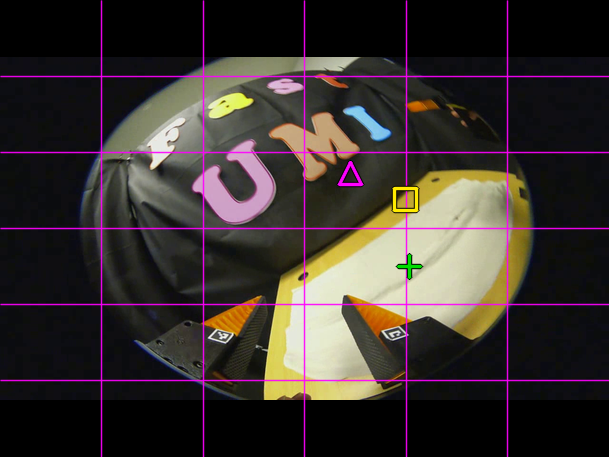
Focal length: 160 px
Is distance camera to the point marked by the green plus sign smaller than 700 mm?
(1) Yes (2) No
(1)
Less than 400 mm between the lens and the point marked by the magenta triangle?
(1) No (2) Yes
(1)
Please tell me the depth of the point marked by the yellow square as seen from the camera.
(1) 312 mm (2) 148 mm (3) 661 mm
(3)
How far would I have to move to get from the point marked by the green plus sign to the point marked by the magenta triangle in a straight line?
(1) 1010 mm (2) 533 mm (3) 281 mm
(2)
